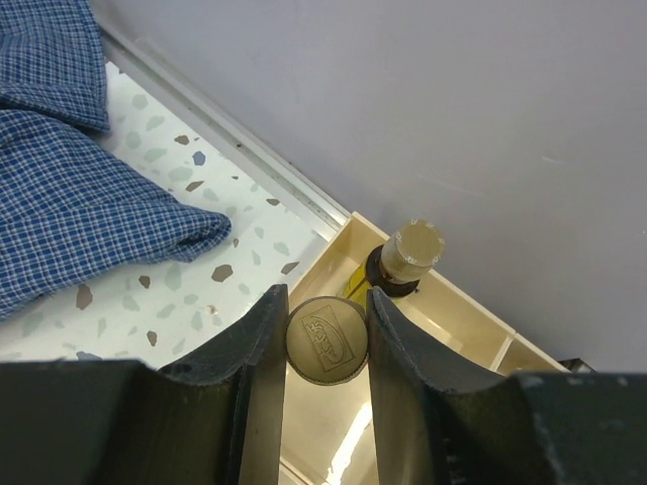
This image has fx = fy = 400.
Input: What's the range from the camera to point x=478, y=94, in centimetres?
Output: 23.0 centimetres
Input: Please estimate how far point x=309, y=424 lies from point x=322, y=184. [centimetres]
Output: 23.8 centimetres
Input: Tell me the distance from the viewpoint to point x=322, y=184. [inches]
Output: 16.9 inches
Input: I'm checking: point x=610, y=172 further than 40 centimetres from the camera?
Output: No
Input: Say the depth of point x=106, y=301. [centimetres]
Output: 32.9 centimetres
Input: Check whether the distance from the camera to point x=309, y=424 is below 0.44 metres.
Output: Yes
